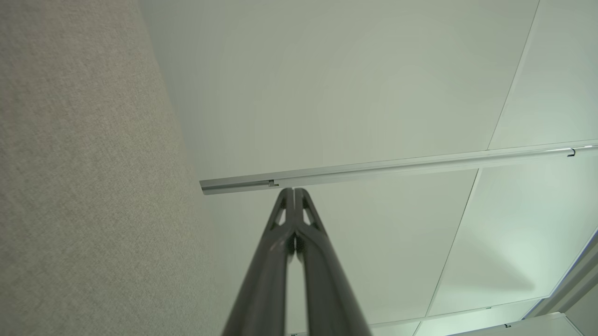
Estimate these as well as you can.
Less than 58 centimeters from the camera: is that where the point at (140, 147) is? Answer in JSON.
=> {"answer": true}
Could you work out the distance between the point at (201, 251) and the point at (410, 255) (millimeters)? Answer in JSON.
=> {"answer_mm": 992}
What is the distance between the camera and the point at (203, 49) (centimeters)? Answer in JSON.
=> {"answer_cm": 55.9}
